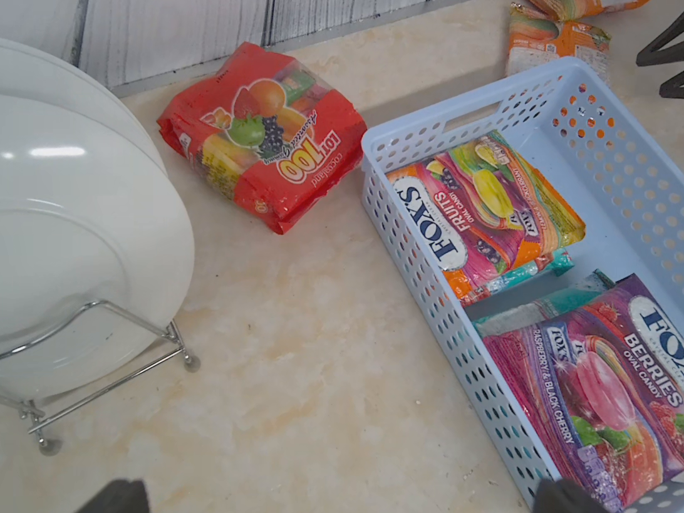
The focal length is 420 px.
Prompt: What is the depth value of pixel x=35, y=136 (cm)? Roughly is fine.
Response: 20 cm.

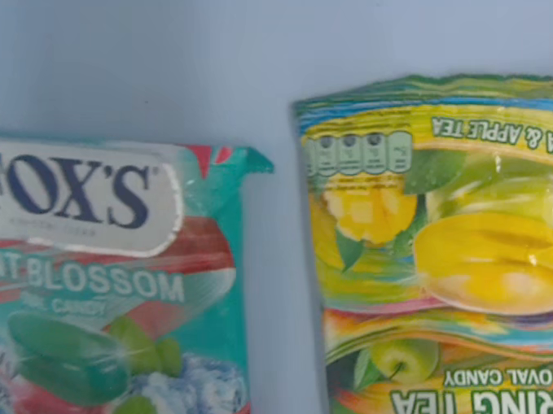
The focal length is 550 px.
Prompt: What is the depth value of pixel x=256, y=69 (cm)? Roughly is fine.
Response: 20 cm.

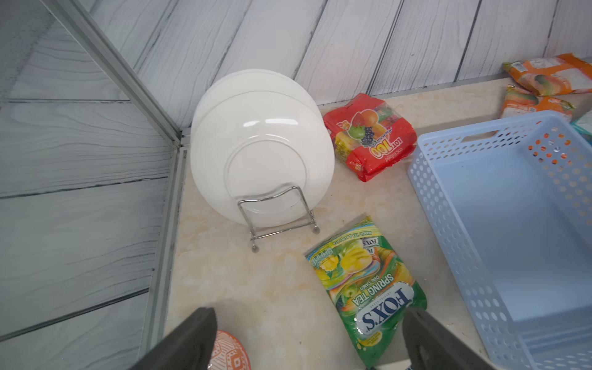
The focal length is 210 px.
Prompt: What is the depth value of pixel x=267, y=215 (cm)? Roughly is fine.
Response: 32 cm.

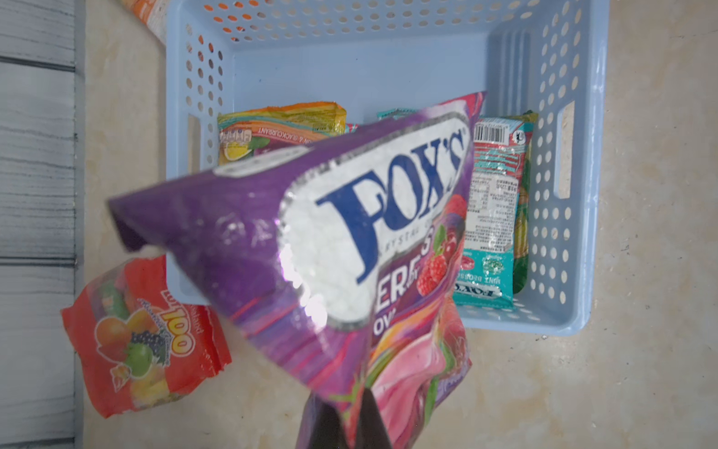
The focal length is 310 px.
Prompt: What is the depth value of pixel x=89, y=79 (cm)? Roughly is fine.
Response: 35 cm.

